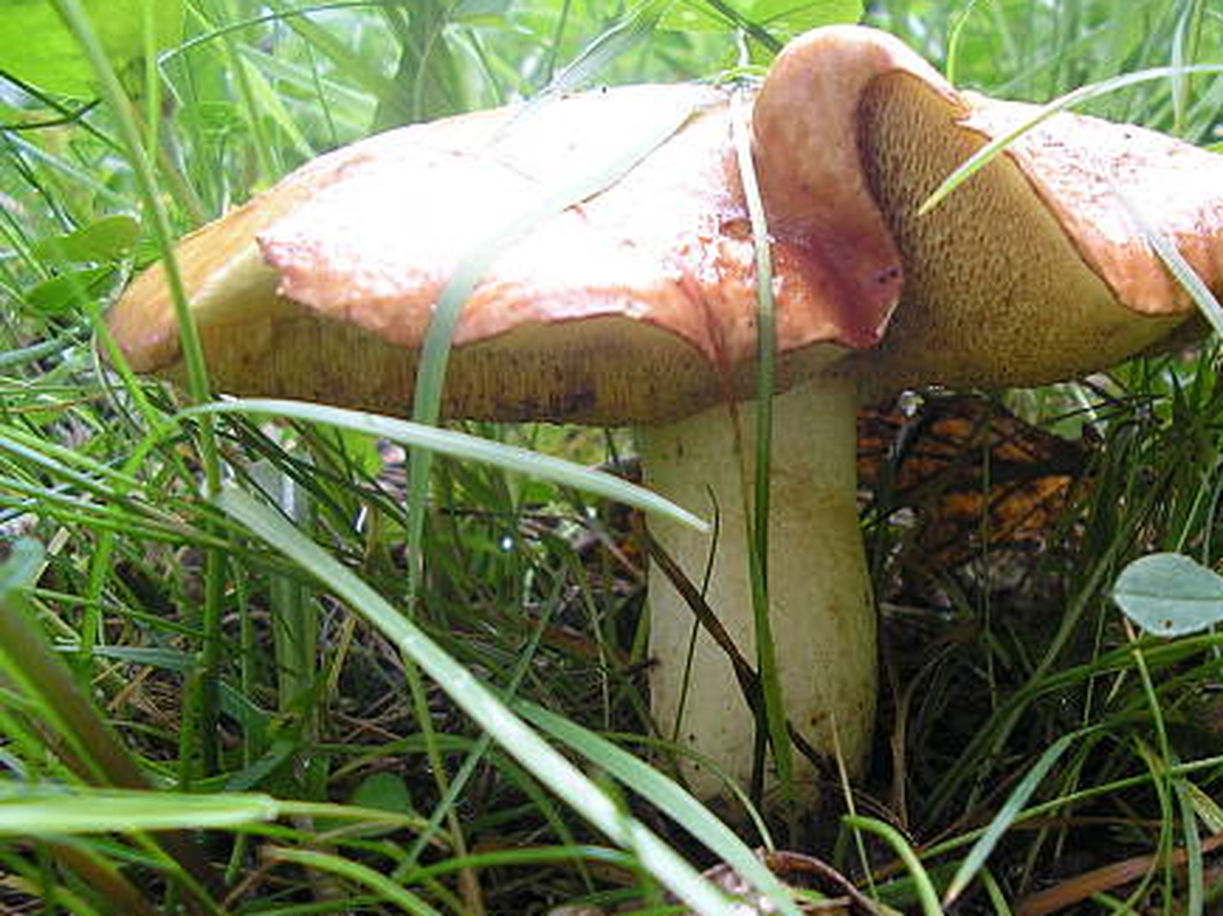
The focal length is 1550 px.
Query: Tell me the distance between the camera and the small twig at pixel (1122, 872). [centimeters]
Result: 14.7 cm.
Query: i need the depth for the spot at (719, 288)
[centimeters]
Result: 13.9 cm.
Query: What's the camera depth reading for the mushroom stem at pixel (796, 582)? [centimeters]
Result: 18.1 cm.
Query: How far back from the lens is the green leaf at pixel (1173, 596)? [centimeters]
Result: 13.5 cm.
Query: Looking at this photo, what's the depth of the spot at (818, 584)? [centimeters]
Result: 18.2 cm.
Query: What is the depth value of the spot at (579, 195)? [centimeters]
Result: 14.1 cm.
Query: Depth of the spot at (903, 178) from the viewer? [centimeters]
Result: 15.4 cm.
